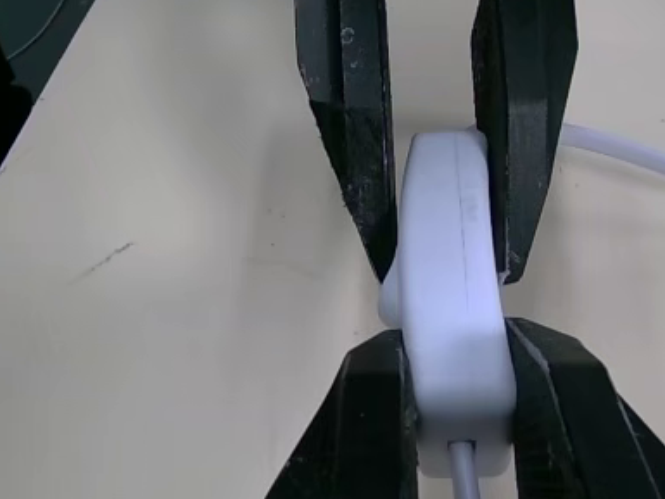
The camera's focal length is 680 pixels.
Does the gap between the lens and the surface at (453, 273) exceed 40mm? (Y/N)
Y
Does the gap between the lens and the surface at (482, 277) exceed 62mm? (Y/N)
Y
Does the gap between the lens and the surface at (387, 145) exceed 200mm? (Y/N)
N
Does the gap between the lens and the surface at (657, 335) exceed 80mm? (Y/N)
Y
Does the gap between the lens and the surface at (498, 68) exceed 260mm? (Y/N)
N
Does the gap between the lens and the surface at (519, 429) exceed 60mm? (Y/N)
Y
